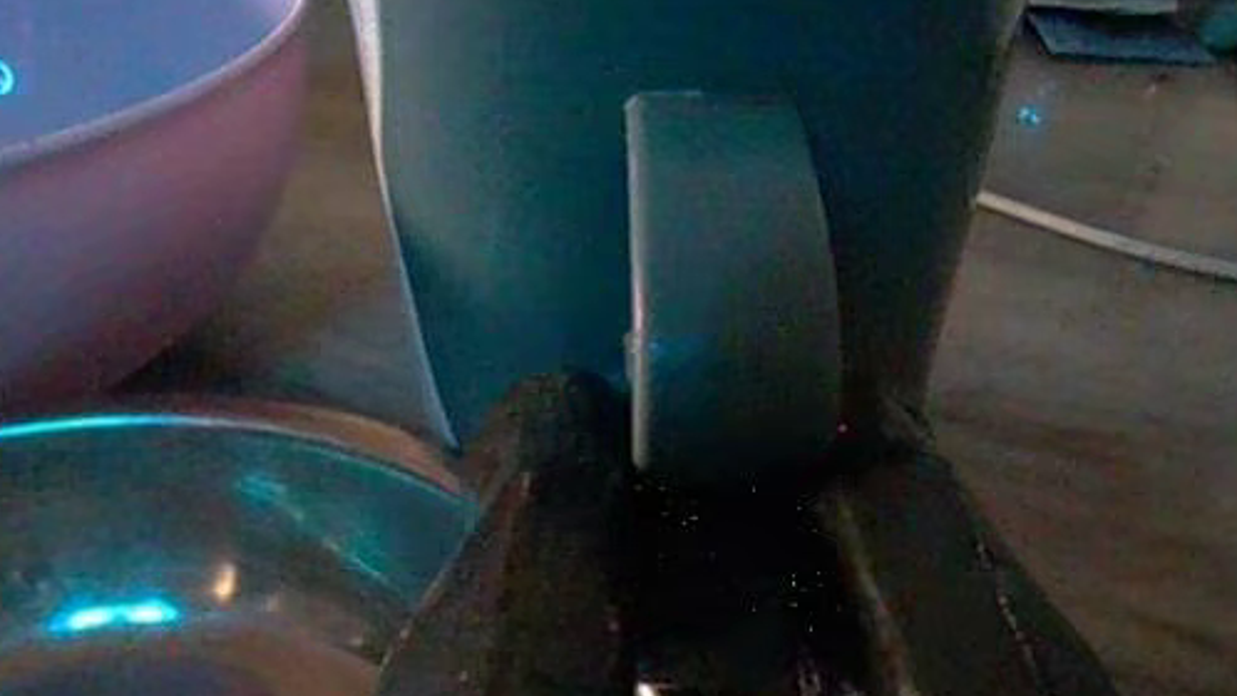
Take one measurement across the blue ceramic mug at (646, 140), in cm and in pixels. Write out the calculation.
Real size ~ 6.7 cm
Edge pixels: (376, 145), (987, 135)
Apparent size = sqrt((987 - 376)**2 + (145 - 135)**2) = 611 px
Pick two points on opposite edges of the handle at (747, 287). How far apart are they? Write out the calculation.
Real size ~ 1.4 cm
Edge pixels: (632, 287), (835, 287)
Apparent size = 835 - 632 = 203 px
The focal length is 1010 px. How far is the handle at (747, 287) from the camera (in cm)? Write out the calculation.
Distance = focal length * real size / apparent size = 1010 * 1.4 / 203 = 7.0 cm
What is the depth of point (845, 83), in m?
0.089
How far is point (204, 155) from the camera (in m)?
0.162
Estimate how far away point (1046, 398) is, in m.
0.197
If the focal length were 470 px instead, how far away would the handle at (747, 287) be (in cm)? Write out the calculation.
Distance = focal length * real size / apparent size = 470 * 1.4 / 203 = 3.2 cm
